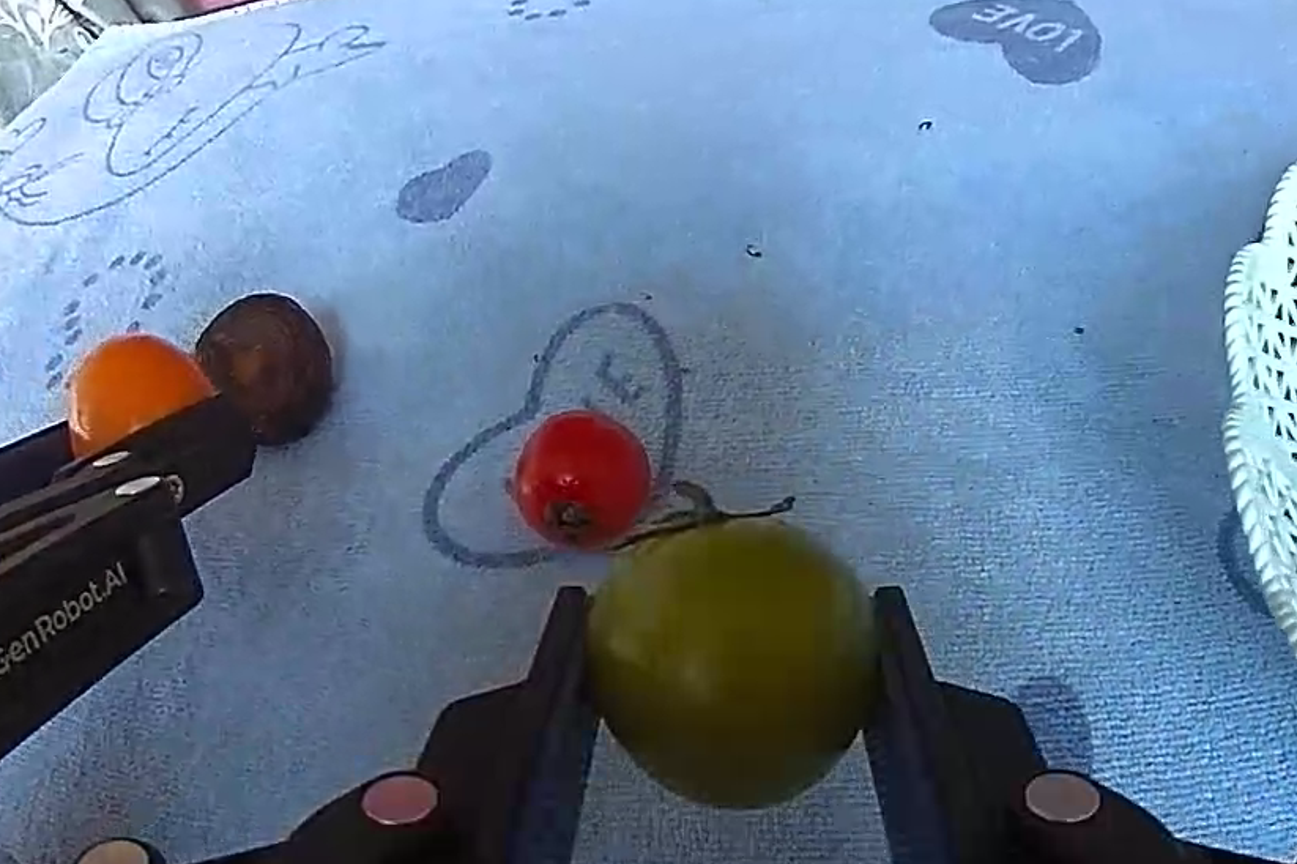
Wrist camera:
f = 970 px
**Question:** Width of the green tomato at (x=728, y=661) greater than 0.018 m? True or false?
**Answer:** true

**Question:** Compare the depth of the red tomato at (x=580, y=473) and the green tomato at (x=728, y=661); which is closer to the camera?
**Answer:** Between the green tomato at (x=728, y=661) and the red tomato at (x=580, y=473), the nearer to the camera turns out to be the green tomato.

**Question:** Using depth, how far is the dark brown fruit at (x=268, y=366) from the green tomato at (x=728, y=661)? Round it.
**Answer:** As the crow flies, the dark brown fruit at (x=268, y=366) to the green tomato at (x=728, y=661) is 0.18 m.

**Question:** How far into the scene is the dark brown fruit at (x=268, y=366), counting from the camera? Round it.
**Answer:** In this image, the depth of the dark brown fruit at (x=268, y=366) is roughly 0.23 m.

